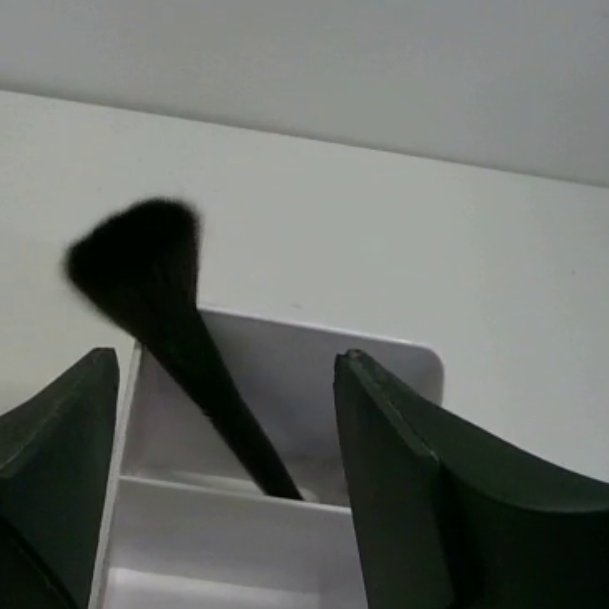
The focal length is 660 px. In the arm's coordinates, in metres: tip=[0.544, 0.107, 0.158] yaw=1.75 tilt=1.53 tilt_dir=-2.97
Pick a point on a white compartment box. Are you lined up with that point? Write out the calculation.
White compartment box: pixel (220, 571)
Spot straight below the gripper: (170, 562)
Gap right in the picture ≈ 0.019 m
Gap up in the picture ≈ -0.008 m
Picture right, in the arm's axes = (cos(yaw), sin(yaw)) = (cos(1.75), sin(1.75)) = (-0.178, 0.984)
Picture up, in the arm's axes = (-sin(yaw), cos(yaw)) = (-0.984, -0.178)
Move = gap right × picture right + gap up × picture up = 0.019 × (-0.178, 0.984) + (-0.008) × (-0.984, -0.178) = (0.004, 0.020) m
Target = tip + move = (0.544, 0.107) + (0.004, 0.020) = (0.548, 0.127) m
Length of the move = √(0.004² + 0.020²) = 0.02040 m
Lined up (within 0.02 m)? 0.02040 ≥ 0.02, so no
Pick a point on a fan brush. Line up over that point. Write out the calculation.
Fan brush: pixel (135, 267)
Spot straight below the gripper: (170, 562)
Gap right in the picture ≈ -0.023 m
Gap up in the picture ≈ 0.031 m
Picture right, in the arm's axes = (cos(yaw), sin(yaw)) = (cos(1.75), sin(1.75)) = (-0.178, 0.984)
Picture up, in the arm's axes = (-sin(yaw), cos(yaw)) = (-0.984, -0.178)
Move = gap right × picture right + gap up × picture up = -0.023 × (-0.178, 0.984) + 0.031 × (-0.984, -0.178) = (-0.026, -0.028) m
Target = tip + move = (0.544, 0.107) + (-0.026, -0.028) = (0.518, 0.079) m
Length of the move = √((-0.026)² + (-0.028)²) = 0.038 m
Lined up already (within 0.02 m)? 0.038 ≥ 0.02, so no
